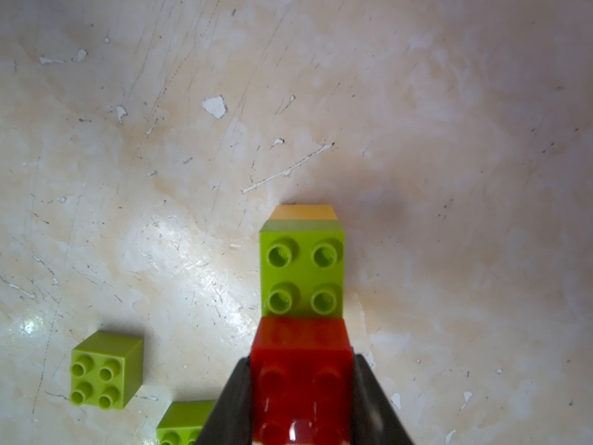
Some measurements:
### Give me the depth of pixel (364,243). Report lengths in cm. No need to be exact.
around 16 centimetres

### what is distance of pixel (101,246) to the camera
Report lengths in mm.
around 170 millimetres

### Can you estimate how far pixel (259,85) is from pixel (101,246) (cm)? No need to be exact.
around 13 centimetres

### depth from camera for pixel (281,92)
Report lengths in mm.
around 151 millimetres

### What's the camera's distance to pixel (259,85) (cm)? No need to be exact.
around 15 centimetres

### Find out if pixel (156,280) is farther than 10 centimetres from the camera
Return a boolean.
true

